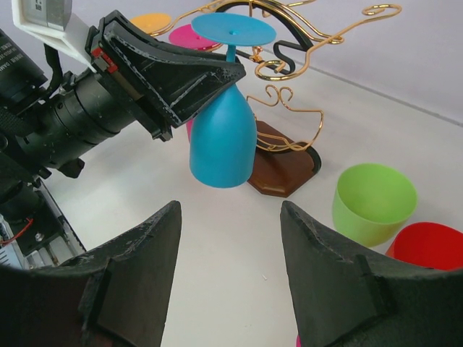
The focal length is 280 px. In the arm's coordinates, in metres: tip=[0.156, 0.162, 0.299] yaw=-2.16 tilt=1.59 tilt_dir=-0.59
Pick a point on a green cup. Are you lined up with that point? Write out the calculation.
Green cup: at (375, 198)
Where the gripper would land, going straight down: (254, 327)
Error right in the picture ≈ 0.162 m
Error up in the picture ≈ 0.116 m
Picture right, in the arm's axes = (cos(yaw), sin(yaw)) = (cos(-2.16), sin(-2.16)) = (-0.556, -0.831)
Picture up, in the arm's axes = (-sin(yaw), cos(yaw)) = (0.831, -0.556)
Move = error right × picture right + error up × picture up = 0.162 × (-0.556, -0.831) + 0.116 × (0.831, -0.556) = (0.006, -0.199) m
Goal = tip + move = (0.156, 0.162) + (0.006, -0.199) = (0.162, -0.037) m
Distance to move = √(0.006² + (-0.199)²) = 0.199 m
Lined up (within 0.02 m)? 0.199 ≥ 0.02, so no
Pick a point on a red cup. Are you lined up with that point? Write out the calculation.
Red cup: at (425, 243)
Where the gripper would land, going straight down: (254, 327)
Error right in the picture ≈ 0.180 m
Error up in the picture ≈ 0.042 m
Picture right, in the arm's axes = (cos(yaw), sin(yaw)) = (cos(-2.16), sin(-2.16)) = (-0.556, -0.831)
Picture up, in the arm's axes = (-sin(yaw), cos(yaw)) = (0.831, -0.556)
Move = error right × picture right + error up × picture up = 0.180 × (-0.556, -0.831) + 0.042 × (0.831, -0.556) = (-0.065, -0.173) m
Goal = tip + move = (0.156, 0.162) + (-0.065, -0.173) = (0.091, -0.011) m
Distance to move = √((-0.065)² + (-0.173)²) = 0.185 m
Lined up (within 0.02 m)? 0.185 ≥ 0.02, so no
